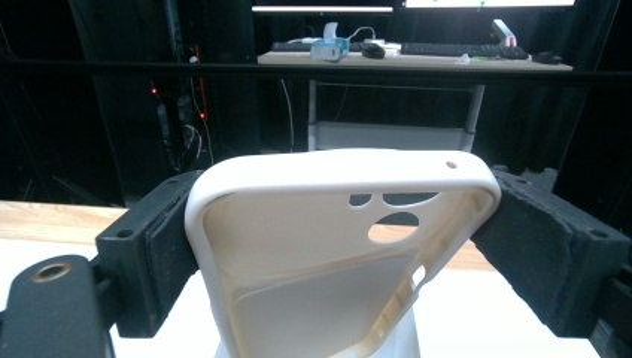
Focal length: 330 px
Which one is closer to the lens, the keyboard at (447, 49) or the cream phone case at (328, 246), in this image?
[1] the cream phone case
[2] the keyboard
[1] the cream phone case
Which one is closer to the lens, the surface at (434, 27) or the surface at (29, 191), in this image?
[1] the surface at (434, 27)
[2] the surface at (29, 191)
[2] the surface at (29, 191)
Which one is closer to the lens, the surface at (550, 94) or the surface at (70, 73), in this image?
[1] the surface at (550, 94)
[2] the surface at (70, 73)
[2] the surface at (70, 73)
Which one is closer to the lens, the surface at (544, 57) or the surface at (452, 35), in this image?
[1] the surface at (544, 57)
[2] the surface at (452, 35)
[1] the surface at (544, 57)
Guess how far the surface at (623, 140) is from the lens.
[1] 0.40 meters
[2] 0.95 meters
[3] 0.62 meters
[2] 0.95 meters
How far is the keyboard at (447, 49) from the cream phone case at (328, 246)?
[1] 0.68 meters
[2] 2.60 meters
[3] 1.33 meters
[3] 1.33 meters
